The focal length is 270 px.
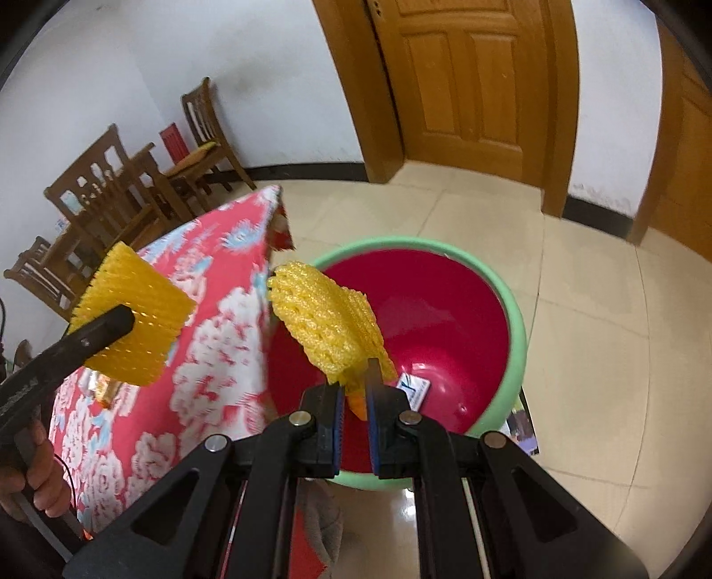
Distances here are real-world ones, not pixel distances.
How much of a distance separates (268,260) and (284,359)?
110mm

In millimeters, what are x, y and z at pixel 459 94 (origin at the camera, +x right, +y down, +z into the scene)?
(490, -930, 946)

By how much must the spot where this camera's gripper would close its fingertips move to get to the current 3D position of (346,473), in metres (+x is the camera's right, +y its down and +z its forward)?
(-0.006, 0.087, 0.032)

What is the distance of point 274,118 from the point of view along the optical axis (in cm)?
130.9

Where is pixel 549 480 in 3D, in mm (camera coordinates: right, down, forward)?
(50, 48, 44)

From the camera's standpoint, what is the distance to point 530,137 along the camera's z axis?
89.2cm

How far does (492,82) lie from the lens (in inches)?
31.35

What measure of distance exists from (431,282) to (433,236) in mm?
791

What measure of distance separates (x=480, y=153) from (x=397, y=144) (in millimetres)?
453

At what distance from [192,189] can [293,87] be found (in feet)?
2.787

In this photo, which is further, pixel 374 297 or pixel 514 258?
pixel 514 258

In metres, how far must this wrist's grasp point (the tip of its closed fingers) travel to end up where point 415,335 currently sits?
0.287

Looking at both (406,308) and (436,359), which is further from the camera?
(436,359)

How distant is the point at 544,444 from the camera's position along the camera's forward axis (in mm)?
494

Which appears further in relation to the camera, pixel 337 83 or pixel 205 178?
pixel 205 178

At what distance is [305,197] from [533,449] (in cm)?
152.4

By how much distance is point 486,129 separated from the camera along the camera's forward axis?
1.011 meters

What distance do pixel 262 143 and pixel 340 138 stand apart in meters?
0.618

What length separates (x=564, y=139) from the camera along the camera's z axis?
25.69 inches

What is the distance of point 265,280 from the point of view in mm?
275

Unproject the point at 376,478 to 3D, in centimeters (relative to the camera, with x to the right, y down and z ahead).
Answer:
(1.5, 12.0, 15.0)

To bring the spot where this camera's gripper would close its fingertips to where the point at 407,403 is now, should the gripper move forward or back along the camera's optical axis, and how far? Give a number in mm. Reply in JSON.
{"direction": "back", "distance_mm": 40}

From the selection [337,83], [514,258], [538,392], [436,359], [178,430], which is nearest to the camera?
[178,430]

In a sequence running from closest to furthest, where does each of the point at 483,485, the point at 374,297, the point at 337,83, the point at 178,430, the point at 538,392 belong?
the point at 483,485 → the point at 178,430 → the point at 374,297 → the point at 538,392 → the point at 337,83

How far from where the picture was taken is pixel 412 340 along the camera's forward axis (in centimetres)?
41.4

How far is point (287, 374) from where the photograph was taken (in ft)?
0.890

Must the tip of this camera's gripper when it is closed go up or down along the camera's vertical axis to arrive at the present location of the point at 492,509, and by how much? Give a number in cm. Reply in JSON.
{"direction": "down", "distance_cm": 1.7}
